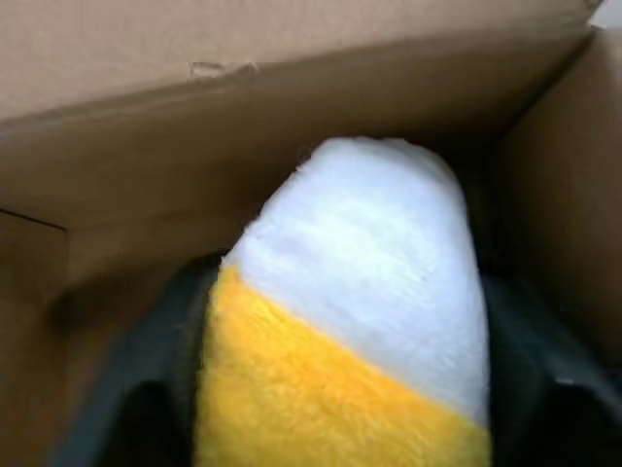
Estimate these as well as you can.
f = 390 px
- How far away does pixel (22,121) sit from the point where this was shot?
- It's roughly 6.4 cm from the lens.
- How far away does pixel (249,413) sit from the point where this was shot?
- It's roughly 5.7 cm from the lens.
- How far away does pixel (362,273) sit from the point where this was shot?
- It's roughly 6.1 cm from the lens.
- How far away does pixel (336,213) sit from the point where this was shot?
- It's roughly 6.6 cm from the lens.
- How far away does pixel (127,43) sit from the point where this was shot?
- It's roughly 6.4 cm from the lens.
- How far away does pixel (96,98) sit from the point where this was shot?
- It's roughly 6.3 cm from the lens.
